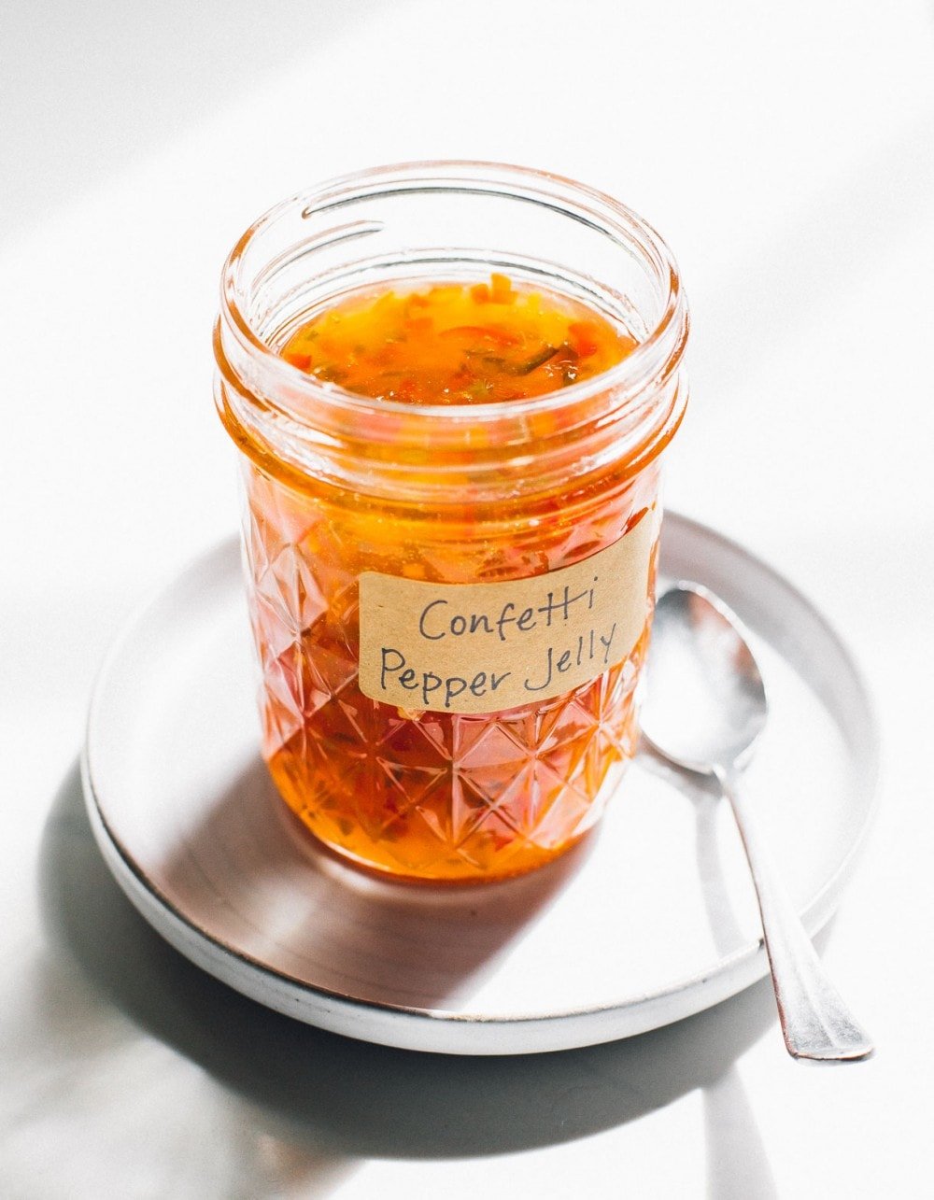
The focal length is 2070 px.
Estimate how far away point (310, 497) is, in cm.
34.0
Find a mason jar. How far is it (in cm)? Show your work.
Location: (450, 527)
Opposite edges: (450, 162), (450, 877)
Size in the image = 877 - 162 = 715 px
Physical size ≈ 12.3 cm
Depth = focal length · physical size / size in the image = 2070 · 12.3 / 715 = 35.6 cm
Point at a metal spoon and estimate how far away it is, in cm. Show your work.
Location: (718, 745)
Opposite edges: (672, 590), (829, 1059)
Size in the image = √((829 - 672)² + (1059 - 590)²) = 495 px
Physical size ≈ 9.6 cm
Depth = focal length · physical size / size in the image = 2070 · 9.6 / 495 = 40.1 cm
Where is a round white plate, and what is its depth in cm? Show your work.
Location: (468, 939)
Opposite edges: (96, 832), (858, 843)
Size in the image = √((858 - 96)² + (843 - 832)²) = 762 px
Physical size ≈ 13.9 cm
Depth = focal length · physical size / size in the image = 2070 · 13.9 / 762 = 37.8 cm
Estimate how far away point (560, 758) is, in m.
0.372
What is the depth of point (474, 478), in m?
0.329
